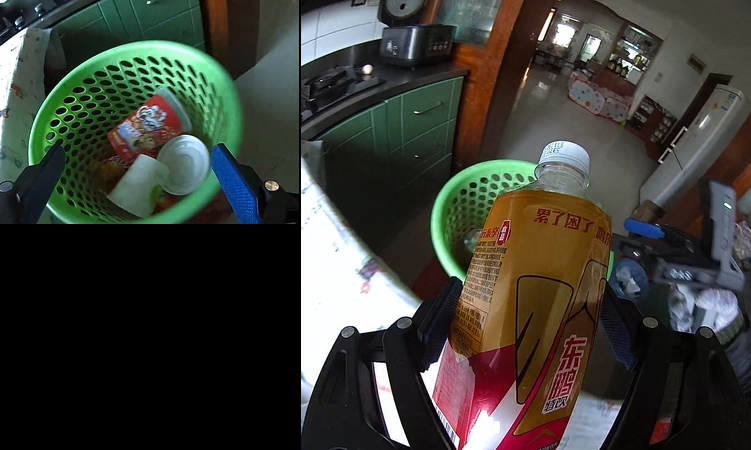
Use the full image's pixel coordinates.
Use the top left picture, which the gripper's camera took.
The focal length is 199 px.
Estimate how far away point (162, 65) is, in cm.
30.9
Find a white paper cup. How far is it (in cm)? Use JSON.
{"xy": [137, 185], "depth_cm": 25.1}
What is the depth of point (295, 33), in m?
1.235
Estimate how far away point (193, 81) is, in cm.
28.6
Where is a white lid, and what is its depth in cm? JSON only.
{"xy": [184, 164], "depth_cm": 27.8}
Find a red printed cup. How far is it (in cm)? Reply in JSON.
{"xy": [147, 127], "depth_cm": 28.8}
